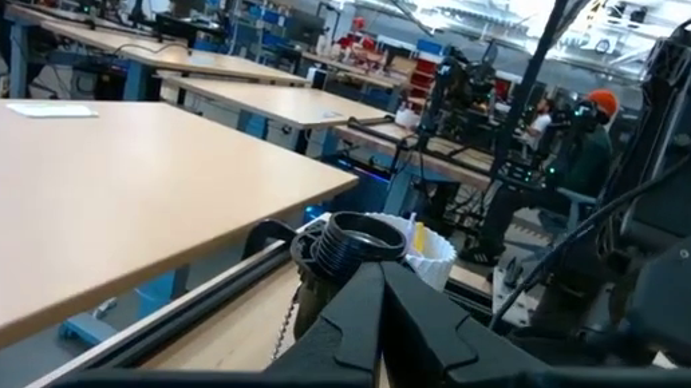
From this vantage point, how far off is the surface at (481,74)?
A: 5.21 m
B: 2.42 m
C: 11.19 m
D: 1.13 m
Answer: B
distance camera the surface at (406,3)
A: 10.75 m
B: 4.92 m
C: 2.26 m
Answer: B
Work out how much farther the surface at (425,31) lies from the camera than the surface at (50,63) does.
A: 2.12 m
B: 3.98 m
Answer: A
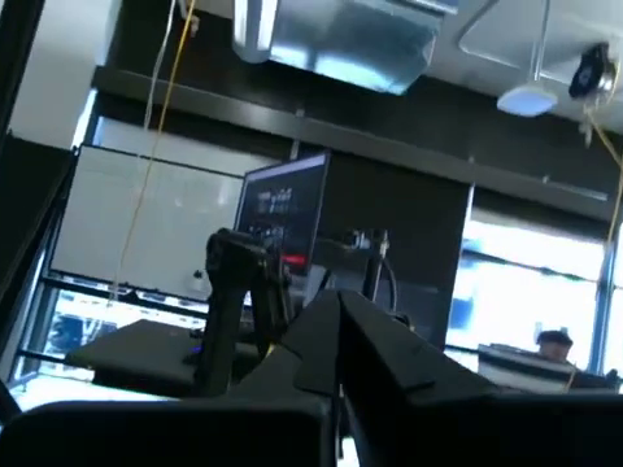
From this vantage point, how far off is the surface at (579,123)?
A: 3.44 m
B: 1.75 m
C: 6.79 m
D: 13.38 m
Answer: A
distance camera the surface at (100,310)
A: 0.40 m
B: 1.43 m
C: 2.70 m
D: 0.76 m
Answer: C
